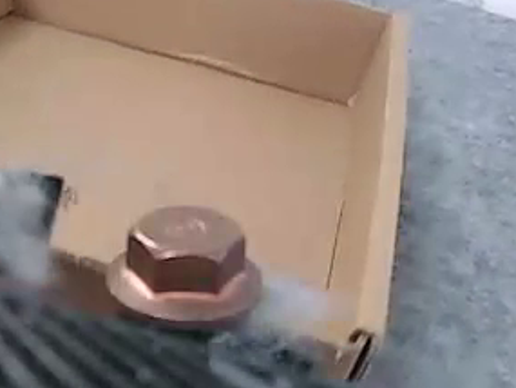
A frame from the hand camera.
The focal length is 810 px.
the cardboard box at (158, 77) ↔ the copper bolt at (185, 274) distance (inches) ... 6
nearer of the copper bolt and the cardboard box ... copper bolt
